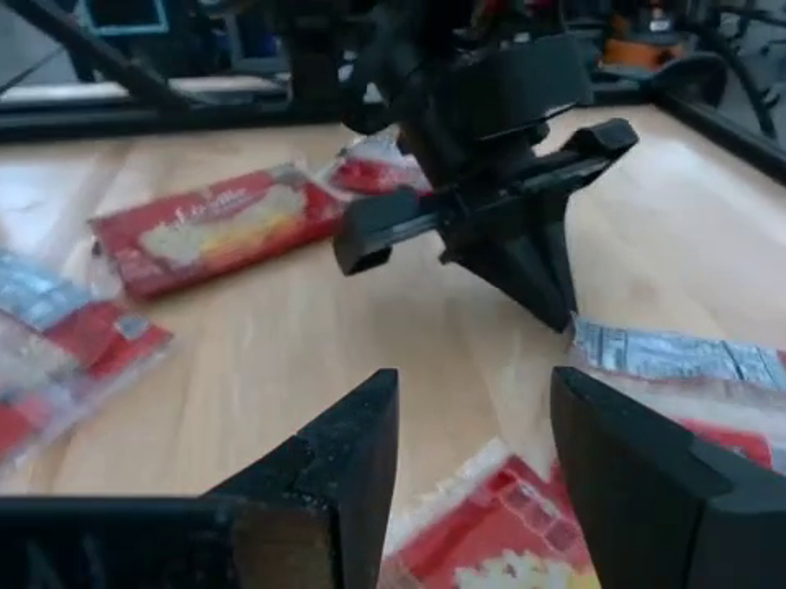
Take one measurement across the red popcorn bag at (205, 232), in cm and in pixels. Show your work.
Real span ≈ 14.5 cm
Edges: (111, 262), (330, 193)
Apparent span = √((330 - 111)² + (262 - 193)²) = 230 px
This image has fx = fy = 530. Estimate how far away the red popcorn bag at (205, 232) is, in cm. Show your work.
Depth = focal length · real span / apparent span = 530 · 14.5 / 230 = 33.4 cm
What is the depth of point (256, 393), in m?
0.244
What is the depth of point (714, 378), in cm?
24.2
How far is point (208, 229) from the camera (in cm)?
33.4
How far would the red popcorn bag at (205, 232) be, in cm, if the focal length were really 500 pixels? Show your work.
Depth = focal length · real span / apparent span = 500 · 14.5 / 230 = 31.5 cm
